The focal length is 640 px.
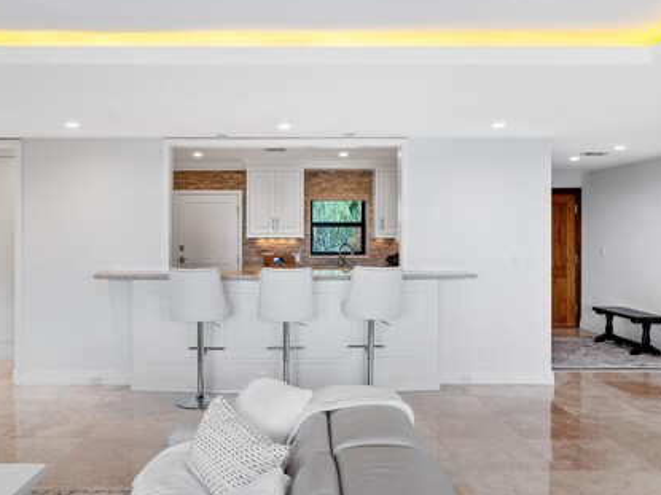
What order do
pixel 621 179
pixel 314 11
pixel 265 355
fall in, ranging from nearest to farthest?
pixel 314 11 < pixel 265 355 < pixel 621 179

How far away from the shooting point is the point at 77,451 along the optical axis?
406 centimetres

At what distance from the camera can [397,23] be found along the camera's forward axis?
330cm

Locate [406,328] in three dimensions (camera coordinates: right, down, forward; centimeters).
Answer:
(69, 74, 588)

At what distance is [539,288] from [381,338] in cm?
170

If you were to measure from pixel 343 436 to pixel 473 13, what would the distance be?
2.17 meters

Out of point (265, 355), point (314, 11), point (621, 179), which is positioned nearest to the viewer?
point (314, 11)

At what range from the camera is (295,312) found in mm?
5132

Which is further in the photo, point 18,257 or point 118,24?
point 18,257

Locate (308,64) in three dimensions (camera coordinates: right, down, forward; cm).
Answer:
(-13, -101, 352)

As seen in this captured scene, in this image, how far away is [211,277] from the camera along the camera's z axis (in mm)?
5111

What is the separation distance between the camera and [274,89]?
4109 mm

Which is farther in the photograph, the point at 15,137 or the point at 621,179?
the point at 621,179

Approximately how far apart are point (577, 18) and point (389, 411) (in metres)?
2.21

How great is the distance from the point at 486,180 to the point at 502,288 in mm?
1065

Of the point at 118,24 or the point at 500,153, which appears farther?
the point at 500,153

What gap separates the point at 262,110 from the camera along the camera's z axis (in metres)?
4.79

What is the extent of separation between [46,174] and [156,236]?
1.23 m

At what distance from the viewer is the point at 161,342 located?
569 centimetres

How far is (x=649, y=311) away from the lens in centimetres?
815

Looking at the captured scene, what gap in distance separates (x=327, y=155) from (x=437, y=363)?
3.56 meters

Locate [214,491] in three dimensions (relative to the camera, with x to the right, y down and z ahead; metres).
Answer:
(-0.42, 0.88, 2.28)

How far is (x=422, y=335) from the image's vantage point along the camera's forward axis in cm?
591
